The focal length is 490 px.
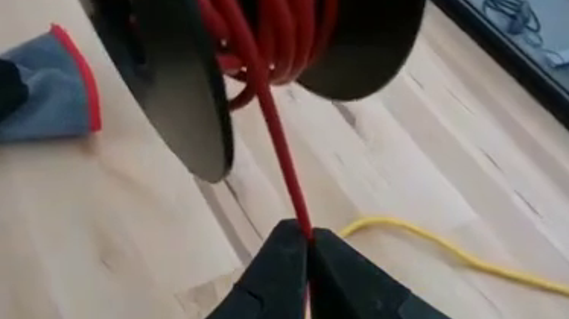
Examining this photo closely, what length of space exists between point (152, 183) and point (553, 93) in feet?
1.276

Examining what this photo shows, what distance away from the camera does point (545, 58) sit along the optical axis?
2.426 meters

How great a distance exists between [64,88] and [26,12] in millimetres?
99

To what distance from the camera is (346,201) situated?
1.024 ft

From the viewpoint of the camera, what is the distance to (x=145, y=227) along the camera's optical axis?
0.252 m

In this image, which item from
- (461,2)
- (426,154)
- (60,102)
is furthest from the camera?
(461,2)

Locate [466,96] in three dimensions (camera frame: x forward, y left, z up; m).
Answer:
(0.442, -0.160, 0.056)

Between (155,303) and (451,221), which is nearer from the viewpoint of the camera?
(155,303)

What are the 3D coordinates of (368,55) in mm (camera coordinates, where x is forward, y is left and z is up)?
(76, -13, 16)

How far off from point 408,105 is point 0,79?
291 mm

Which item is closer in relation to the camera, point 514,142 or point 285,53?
point 285,53

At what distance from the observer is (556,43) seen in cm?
258.6

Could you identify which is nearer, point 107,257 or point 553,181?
point 107,257

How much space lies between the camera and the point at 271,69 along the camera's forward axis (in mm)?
77

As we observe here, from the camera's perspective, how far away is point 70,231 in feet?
0.777

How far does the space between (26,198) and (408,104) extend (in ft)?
0.949

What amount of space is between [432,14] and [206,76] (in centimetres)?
51.4

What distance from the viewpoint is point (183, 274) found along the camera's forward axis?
0.797 feet

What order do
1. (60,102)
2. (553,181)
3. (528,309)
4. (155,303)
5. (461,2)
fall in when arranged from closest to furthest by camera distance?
(155,303)
(60,102)
(528,309)
(553,181)
(461,2)

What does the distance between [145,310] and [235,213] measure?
75mm

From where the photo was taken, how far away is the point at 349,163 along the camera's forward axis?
33.5 centimetres

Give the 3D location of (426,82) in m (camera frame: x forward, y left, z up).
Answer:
(0.434, -0.123, 0.067)

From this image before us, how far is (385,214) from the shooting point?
0.316 m
